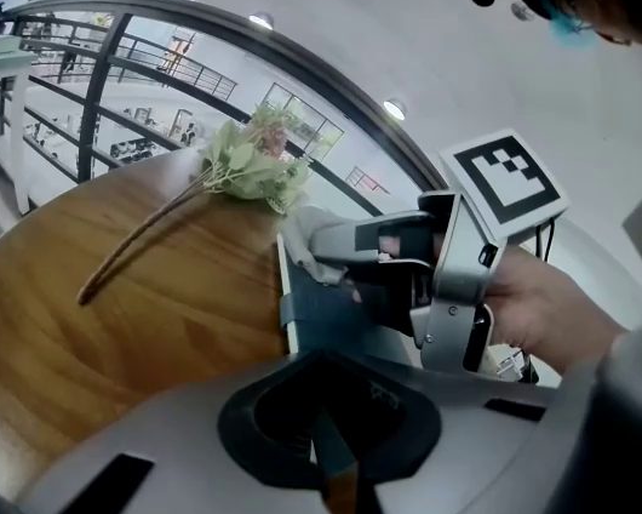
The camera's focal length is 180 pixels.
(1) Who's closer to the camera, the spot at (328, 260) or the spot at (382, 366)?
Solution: The spot at (382, 366) is closer.
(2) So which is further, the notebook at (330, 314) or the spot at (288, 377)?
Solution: The notebook at (330, 314) is the more distant one.
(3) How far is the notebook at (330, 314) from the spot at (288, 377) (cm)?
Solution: Looks like 7.3 cm.
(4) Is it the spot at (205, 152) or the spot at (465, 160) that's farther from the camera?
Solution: The spot at (205, 152), by depth.
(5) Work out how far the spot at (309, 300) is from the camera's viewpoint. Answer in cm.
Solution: Roughly 14.2 cm from the viewpoint.
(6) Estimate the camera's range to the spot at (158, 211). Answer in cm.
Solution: Estimated at 10.6 cm.
